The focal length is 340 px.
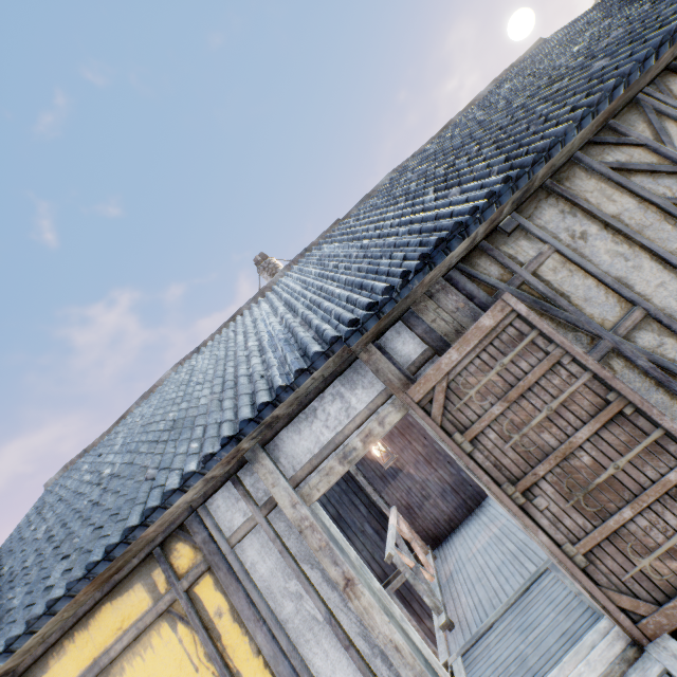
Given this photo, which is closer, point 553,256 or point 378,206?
point 553,256

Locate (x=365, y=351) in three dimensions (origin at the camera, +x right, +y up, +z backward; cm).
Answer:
(25, -12, -313)

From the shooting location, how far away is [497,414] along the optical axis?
261cm

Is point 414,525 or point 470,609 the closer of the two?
point 470,609

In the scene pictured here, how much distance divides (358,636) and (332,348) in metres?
2.22

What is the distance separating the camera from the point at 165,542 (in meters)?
3.06

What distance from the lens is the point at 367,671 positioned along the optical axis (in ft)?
8.20

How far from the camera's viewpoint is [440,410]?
9.08 feet

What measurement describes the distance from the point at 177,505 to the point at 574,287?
3827 mm

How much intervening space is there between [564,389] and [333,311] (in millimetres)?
1870

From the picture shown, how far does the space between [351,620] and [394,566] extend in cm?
586

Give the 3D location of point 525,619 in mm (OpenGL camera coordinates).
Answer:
(1915, -2881, -3473)

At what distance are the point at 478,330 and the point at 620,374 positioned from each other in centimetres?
122

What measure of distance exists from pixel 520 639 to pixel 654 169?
4633mm

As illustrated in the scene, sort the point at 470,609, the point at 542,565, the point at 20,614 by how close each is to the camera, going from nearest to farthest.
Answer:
the point at 20,614 → the point at 542,565 → the point at 470,609

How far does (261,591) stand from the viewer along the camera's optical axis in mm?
2803

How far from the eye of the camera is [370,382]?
10.2 ft

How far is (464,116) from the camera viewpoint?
259 inches

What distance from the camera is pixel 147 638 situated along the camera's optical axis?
113 inches

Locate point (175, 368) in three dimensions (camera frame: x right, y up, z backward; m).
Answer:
(-3.24, -0.60, -6.71)

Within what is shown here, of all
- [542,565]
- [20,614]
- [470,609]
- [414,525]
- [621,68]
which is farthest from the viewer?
[414,525]

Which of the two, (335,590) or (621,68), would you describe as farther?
(621,68)

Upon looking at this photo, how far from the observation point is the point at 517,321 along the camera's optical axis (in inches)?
103
